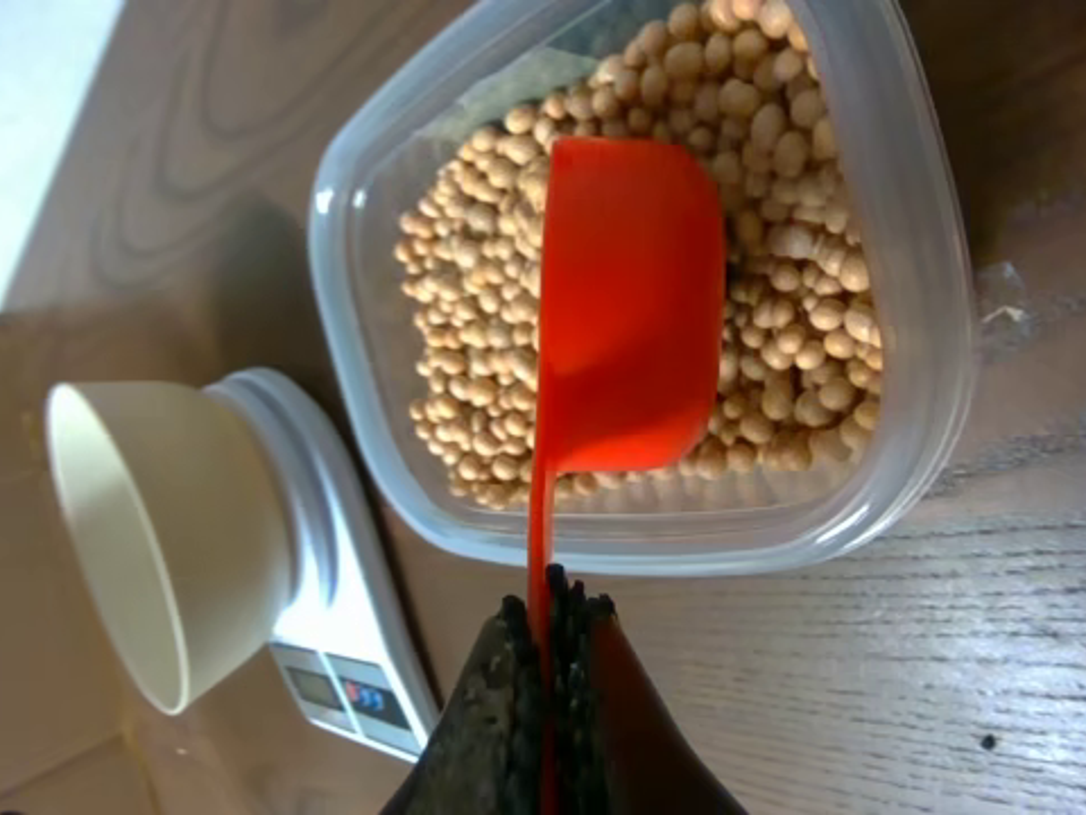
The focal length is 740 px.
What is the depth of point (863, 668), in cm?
20.0
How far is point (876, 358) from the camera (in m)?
0.129
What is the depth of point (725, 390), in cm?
15.5
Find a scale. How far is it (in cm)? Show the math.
Location: (342, 648)
Endpoints: (247, 369), (377, 751)
Span in the image = √((377 − 247)² + (751 − 369)²) = 404 px
Actual span ≈ 22.2 cm
Distance = focal length × actual span / span in the image = 740 × 22.2 / 404 = 40.7 cm
